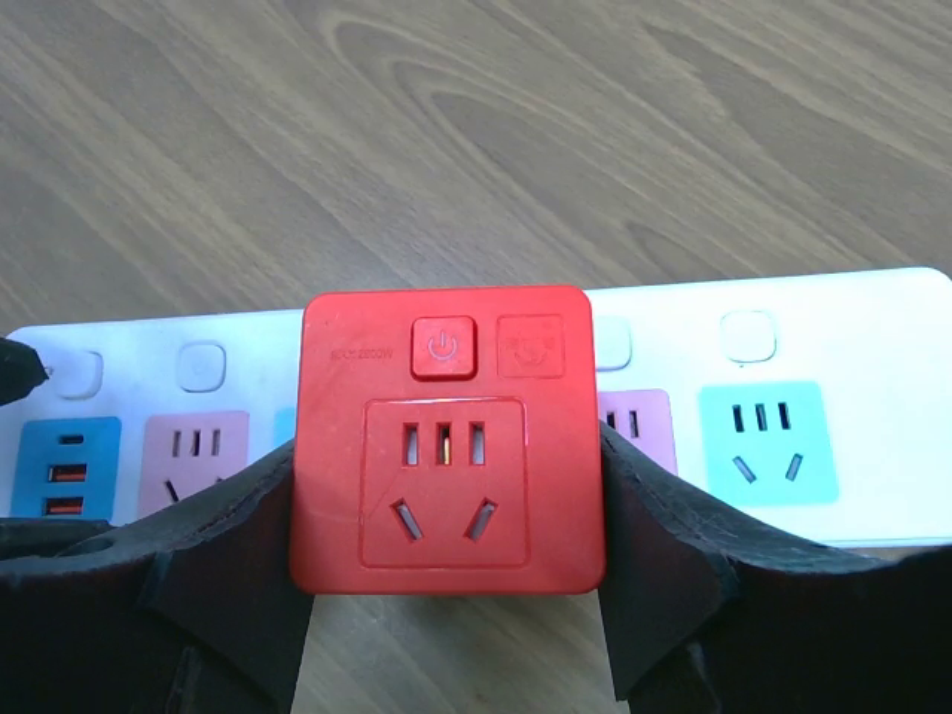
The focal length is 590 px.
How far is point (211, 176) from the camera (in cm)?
23.5
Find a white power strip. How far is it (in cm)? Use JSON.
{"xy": [848, 350], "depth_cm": 16.7}
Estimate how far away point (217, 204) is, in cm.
23.2
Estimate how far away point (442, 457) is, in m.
0.113
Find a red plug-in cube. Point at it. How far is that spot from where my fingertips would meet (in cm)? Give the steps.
Where the fingertips would meet: at (458, 437), depth ≈ 14.9 cm
Red plug-in cube: at (448, 457), depth ≈ 11.3 cm
Ahead = object depth − fingertip depth = 11.3 − 14.9 = -3.6 cm
Right of the fingertips ≈ -0.1 cm
Down from the fingertips ≈ -0.1 cm
Total distance = √(ahead² + right² + down²) = √((-3.6)² + (-0.1)² + (-0.1)²) = 3.6 cm
